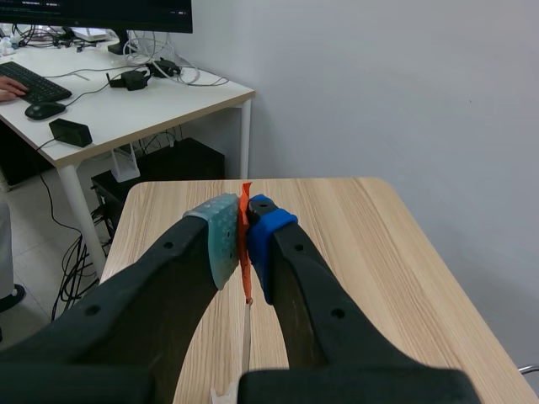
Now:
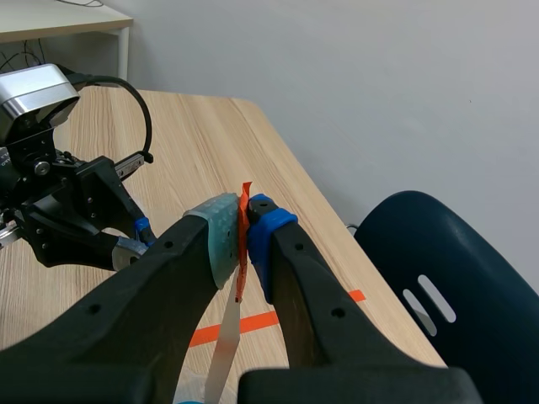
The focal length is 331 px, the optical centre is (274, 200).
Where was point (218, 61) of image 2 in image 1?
[341, 125]
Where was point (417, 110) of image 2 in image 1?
out of view
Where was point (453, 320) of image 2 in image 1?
out of view
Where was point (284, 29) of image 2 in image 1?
[421, 86]
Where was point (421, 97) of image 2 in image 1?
out of view
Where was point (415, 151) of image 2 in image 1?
out of view
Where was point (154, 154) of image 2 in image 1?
hidden
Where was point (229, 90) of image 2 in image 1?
[354, 155]
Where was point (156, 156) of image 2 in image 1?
hidden
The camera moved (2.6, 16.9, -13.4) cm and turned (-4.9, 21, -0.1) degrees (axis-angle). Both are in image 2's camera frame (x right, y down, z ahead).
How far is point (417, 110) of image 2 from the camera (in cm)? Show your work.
Same point in image 1: out of view, so can't triangulate
Estimated depth ≈ 99.5 cm
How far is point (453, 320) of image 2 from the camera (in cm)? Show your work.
Same point in image 1: out of view, so can't triangulate
Estimated depth ≈ 67.0 cm
